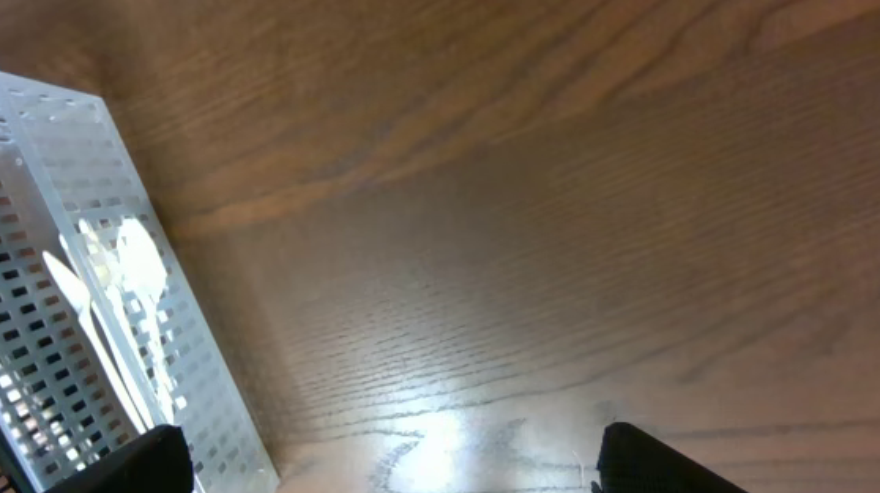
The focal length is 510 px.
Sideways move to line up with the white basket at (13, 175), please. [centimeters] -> About 28.1 centimeters left, I think.
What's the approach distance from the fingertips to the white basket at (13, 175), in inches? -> 12.0 inches in the pointing direction.
